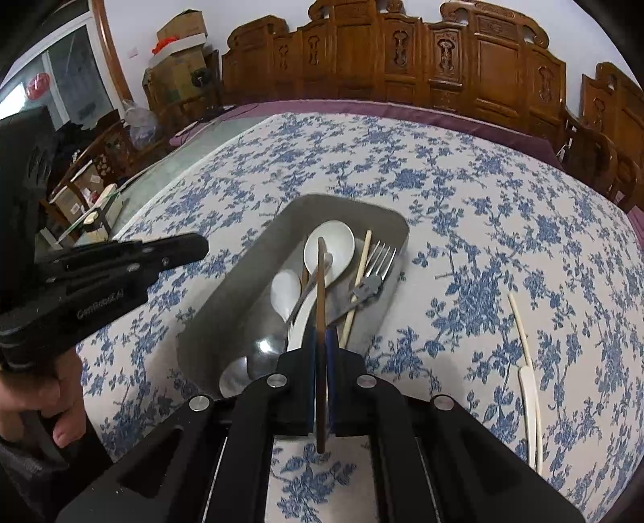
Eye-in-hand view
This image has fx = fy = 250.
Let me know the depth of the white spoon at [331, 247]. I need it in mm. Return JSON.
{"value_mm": 245}
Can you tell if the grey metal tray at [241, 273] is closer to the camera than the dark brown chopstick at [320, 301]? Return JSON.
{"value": false}
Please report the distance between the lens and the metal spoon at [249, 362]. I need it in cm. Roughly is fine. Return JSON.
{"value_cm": 20}
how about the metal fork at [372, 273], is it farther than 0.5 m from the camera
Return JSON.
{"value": false}
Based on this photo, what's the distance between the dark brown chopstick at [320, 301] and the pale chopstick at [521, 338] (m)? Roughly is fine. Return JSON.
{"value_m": 0.20}
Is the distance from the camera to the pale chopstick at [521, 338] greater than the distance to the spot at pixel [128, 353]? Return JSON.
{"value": false}
